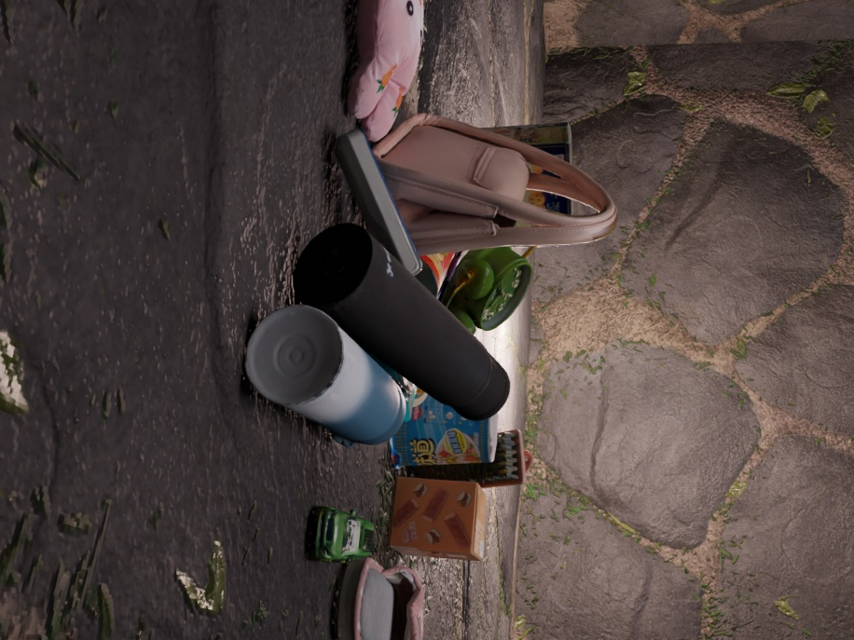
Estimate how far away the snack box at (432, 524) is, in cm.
96.3
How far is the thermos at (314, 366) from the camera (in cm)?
62.3
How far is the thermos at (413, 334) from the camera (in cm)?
69.3
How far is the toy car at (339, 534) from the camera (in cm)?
69.1
